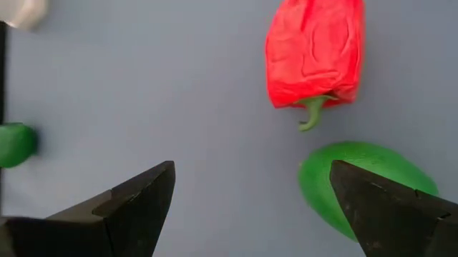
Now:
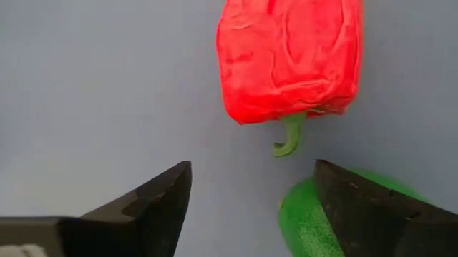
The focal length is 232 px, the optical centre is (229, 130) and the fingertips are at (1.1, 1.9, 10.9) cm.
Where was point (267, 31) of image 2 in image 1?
[299, 42]
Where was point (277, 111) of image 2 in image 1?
[303, 94]
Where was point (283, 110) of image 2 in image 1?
[308, 93]
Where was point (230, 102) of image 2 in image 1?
[272, 88]
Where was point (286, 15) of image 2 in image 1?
[312, 32]
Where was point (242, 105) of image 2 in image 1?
[280, 89]
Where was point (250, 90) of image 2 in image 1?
[286, 79]
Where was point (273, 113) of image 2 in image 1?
[301, 95]
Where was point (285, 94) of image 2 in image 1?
[309, 82]
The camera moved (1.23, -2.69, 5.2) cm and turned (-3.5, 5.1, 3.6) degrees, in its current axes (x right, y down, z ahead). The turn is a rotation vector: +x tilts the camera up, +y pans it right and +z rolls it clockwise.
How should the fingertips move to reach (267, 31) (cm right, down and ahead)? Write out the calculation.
Match in image 1: (299, 42)
Lens distortion: small
Corrected for the turn = (299, 42) rotated by (3.5, -5.1, -3.6) degrees = (272, 24)
Parallax in y = 24 − 31 = -7 px, too small to triangulate
Depth ≈ 9.3 cm
Right of the camera = (x − centre x) × depth ÷ focal length = (267 − 229) × 9.3 ÷ 232 = 1.5 cm
Down from the camera = (y − centre y) × depth ÷ focal length = (31 − 130) × 9.3 ÷ 232 = -4.0 cm
From the fingertips = (right, down, depth) − fingertips = (1.5, -4.0, 9.3) − (1.1, 1.9, 10.9) = (0.4, -5.9, -1.6) cm
Between the fingers? no
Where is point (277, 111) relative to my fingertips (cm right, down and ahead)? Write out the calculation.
Match in image 1: (303, 94)
Lens distortion: small
Corrected for the turn = (303, 94) rotated by (3.5, -5.1, -3.6) degrees = (279, 76)
Parallax in y = 76 − 111 = -35 px
Pixels from centre = 76 − 130 = -54 px
Depth = (focal length × move down − pixels from centre × move ahead) ÷ parallax = (232 × (-2.69) − (-54) × 5.2) ÷ (-35) = (-624.08 − (-280.8)) ÷ (-35) = -343.28 ÷ (-35) = 9.8 cm
Right of the camera = (x − centre x) × depth ÷ focal length = (277 − 229) × 9.8 ÷ 232 = 2.0 cm
Down from the camera = (y − centre y) × depth ÷ focal length = (111 − 130) × 9.8 ÷ 232 = -0.8 cm
From the fingertips = (right, down, depth) − fingertips = (2.0, -0.8, 9.8) − (1.1, 1.9, 10.9) = (0.9, -2.7, -1.1) cm
Between the fingers? no
